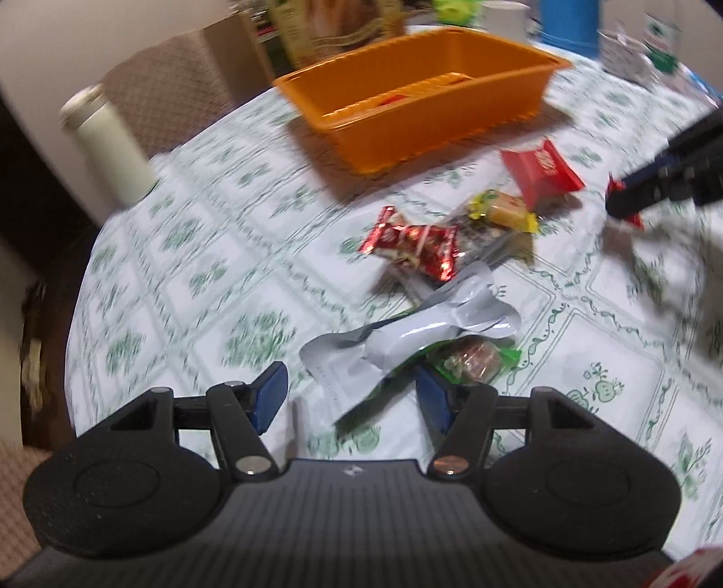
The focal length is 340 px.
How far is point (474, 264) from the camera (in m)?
0.174
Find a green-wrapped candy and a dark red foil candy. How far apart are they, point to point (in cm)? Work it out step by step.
Green-wrapped candy: pixel (474, 359), depth: about 15.6 cm
Dark red foil candy: pixel (415, 244), depth: about 18.2 cm
Gap across the image: about 6.5 cm
Depth gap = 18.2 - 15.6 = 2.6 cm
Straight-line distance = sqrt(gap across the image^2 + depth gap^2) = sqrt(6.5^2 + 2.6^2) = 7.0 cm
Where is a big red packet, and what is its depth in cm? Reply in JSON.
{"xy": [539, 173], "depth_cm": 18.8}
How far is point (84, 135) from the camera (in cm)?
29.9
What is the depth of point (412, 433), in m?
0.157
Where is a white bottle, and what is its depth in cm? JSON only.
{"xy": [106, 144], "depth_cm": 32.7}
